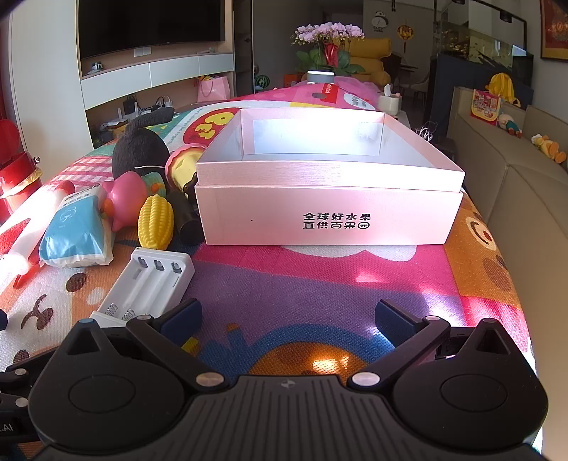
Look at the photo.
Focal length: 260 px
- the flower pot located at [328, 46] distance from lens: 44.2 inches
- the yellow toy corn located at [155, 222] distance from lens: 7.2 inches
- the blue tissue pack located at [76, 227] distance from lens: 6.2 inches
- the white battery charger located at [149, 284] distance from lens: 6.2 inches
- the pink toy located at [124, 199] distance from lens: 7.6 inches
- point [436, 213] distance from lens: 7.2 inches
